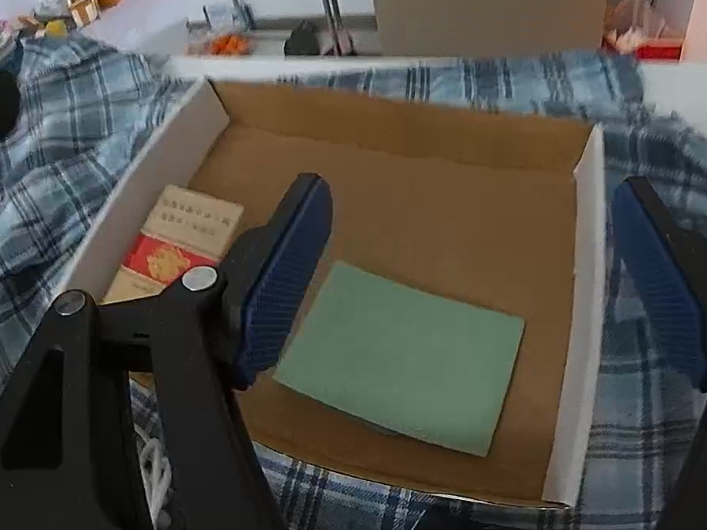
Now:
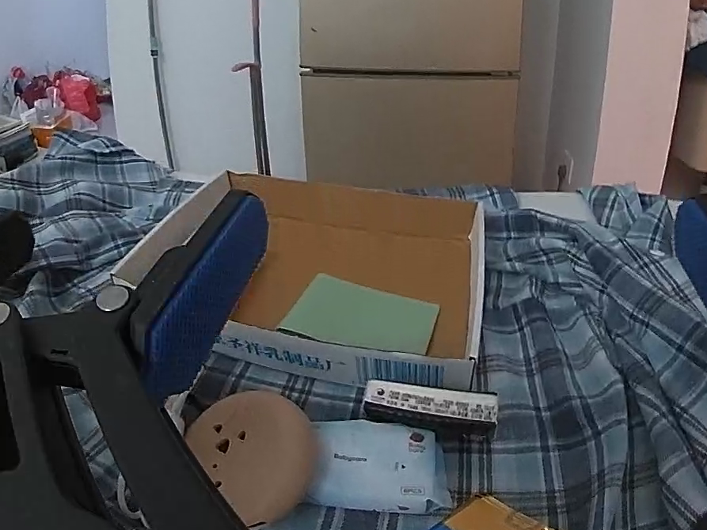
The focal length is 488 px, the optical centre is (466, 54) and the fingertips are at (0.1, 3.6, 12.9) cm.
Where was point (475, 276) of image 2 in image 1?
[585, 280]
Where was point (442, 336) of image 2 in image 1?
[525, 377]
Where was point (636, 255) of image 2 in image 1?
out of view
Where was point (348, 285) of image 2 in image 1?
[384, 283]
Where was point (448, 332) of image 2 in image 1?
[535, 369]
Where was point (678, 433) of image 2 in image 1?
out of view
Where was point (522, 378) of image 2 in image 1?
[635, 462]
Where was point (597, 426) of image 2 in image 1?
out of view
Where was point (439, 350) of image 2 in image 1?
[516, 417]
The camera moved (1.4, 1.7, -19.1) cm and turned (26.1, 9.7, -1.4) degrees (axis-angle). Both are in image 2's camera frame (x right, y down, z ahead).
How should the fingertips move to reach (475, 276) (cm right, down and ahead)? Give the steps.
In image 1: (585, 280)
Lens distortion: large, but it has little effect on this depth
With the camera's turn undone = (585, 280) rotated by (-26.1, -9.7, 1.4) degrees = (520, 642)
Disparity in y = 642 - 276 = 366 px
Pixels from centre = 642 - 54 = 588 px
Depth = (focal length * move down - pixels from centre * move ahead) / disparity = (488 * 1.7 - 588 * (-19.1)) / 366 = (829.6 - (-11230.8)) / 366 = 12060.4 / 366 = 33.0 cm
Right of the camera ~ 0.7 cm
Down from the camera ~ 16.2 cm
From the fingertips = (right, down, depth) - fingertips = (0.7, 16.2, 33.0) - (0.1, 3.6, 12.9) = (0.6, 12.6, 20.1) cm
If I closed now, would that point be between the fingertips? no
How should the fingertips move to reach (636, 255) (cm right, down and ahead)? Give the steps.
In image 1: out of view, so can't triangulate
Depth by eye ~ 33.0 cm
Right of the camera ~ 12.9 cm
Down from the camera ~ 15.2 cm
From the fingertips = (right, down, depth) - fingertips = (12.9, 15.2, 33.0) - (0.1, 3.6, 12.9) = (12.8, 11.6, 20.1) cm
If I closed now, would that point be between the fingertips? no
